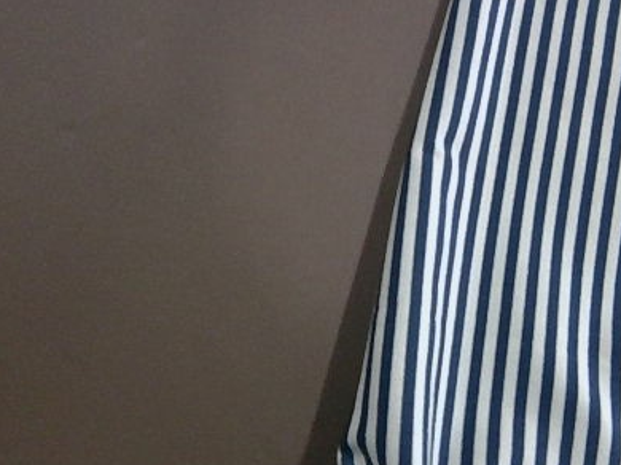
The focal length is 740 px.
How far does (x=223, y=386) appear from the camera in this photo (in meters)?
0.208

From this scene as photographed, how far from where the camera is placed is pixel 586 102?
21.5 centimetres

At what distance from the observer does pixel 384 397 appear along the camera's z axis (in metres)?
0.195

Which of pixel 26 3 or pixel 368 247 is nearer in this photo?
pixel 368 247

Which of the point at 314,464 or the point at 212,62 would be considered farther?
the point at 212,62

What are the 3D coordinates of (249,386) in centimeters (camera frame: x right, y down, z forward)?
(-1.7, 4.3, 20.7)

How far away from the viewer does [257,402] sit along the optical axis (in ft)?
0.676

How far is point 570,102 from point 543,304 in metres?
0.061

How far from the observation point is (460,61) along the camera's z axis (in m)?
0.218

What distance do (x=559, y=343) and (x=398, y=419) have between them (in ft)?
0.165

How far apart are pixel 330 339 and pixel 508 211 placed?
6.3cm

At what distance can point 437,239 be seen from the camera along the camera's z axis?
0.206 metres

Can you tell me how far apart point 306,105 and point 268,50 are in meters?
0.021

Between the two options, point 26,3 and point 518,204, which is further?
point 26,3

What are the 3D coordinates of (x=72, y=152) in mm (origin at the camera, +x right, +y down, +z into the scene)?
(-70, -23, 223)

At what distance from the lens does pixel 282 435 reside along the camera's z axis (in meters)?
0.204

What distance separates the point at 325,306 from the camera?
210 mm

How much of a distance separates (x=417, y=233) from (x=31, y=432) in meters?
0.121

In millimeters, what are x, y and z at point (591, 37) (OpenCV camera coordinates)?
(84, -58, 218)

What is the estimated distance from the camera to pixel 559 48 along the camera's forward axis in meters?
0.219

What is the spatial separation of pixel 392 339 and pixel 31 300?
10.3cm
